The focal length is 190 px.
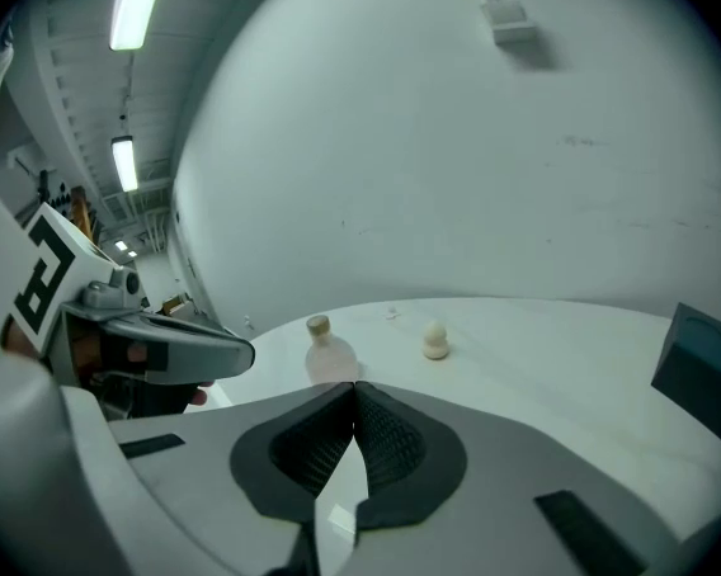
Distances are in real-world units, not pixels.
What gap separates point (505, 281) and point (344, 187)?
472 millimetres

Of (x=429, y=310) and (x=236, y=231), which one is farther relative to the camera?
(x=236, y=231)

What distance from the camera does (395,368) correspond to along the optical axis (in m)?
0.29

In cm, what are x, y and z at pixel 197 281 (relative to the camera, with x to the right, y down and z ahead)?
(-254.4, -11.8, 245.3)

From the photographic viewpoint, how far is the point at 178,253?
274.8 centimetres

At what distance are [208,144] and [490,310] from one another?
1699 millimetres

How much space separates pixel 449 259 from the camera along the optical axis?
42.4 centimetres

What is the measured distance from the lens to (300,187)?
597 millimetres

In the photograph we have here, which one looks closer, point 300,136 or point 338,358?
point 338,358

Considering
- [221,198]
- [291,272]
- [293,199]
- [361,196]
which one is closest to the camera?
[361,196]

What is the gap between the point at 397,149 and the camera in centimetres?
38.6

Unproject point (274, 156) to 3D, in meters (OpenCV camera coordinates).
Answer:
(-0.319, -0.499, 0.608)

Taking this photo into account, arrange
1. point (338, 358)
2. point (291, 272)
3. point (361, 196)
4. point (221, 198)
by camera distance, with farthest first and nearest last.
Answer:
1. point (221, 198)
2. point (291, 272)
3. point (361, 196)
4. point (338, 358)

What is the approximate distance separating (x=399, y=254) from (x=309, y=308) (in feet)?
1.69

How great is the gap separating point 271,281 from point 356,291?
22.29 inches

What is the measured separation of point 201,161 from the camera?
1.03m

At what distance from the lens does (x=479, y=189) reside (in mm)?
332

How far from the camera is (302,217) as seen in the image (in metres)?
0.64

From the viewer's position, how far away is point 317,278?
721mm

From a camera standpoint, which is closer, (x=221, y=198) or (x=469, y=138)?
(x=469, y=138)

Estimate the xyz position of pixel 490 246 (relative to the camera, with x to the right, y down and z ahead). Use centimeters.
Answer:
(27.6, -8.8, 36.3)

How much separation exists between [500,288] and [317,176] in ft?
1.92

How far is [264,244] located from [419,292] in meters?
0.76
